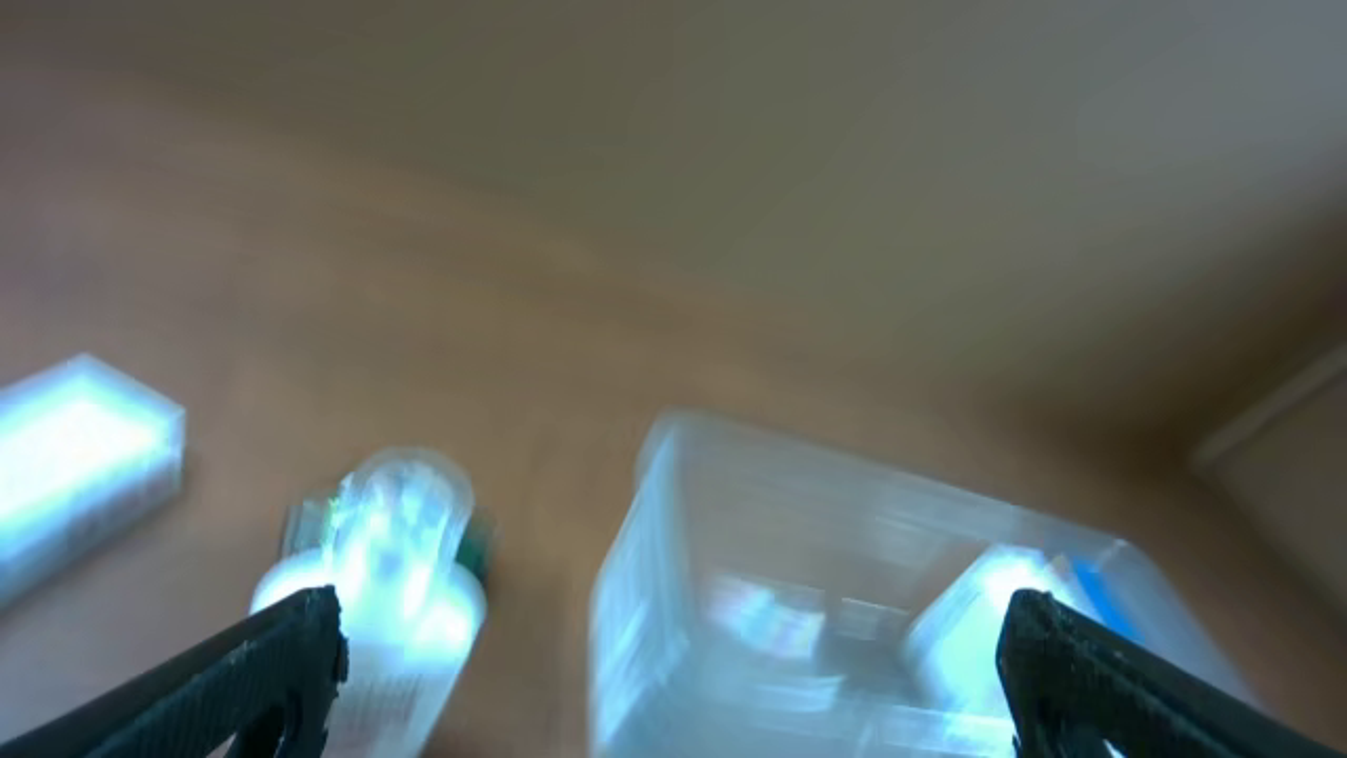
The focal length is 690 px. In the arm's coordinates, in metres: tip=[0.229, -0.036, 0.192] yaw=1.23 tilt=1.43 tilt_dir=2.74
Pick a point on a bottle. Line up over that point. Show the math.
Bottle: pixel (375, 546)
Where the gripper would land: below the picture
Error right in the picture ~ -0.047 m
Error up in the picture ~ 0.055 m
Picture right, in the arm's axes = (cos(yaw), sin(yaw)) = (cos(1.23), sin(1.23)) = (0.334, 0.942)
Picture up, in the arm's axes = (-sin(yaw), cos(yaw)) = (-0.942, 0.334)
Move = error right * picture right + error up * picture up = -0.047 * (0.334, 0.942) + 0.055 * (-0.942, 0.334) = (-0.068, -0.026) m
Goal = tip + move = (0.229, -0.036) + (-0.068, -0.026) = (0.161, -0.062) m
Distance to move = sqrt((-0.068)**2 + (-0.026)**2) = 0.073 m
Lined up before the move (within 0.02 m)? 0.073 >= 0.02, so no
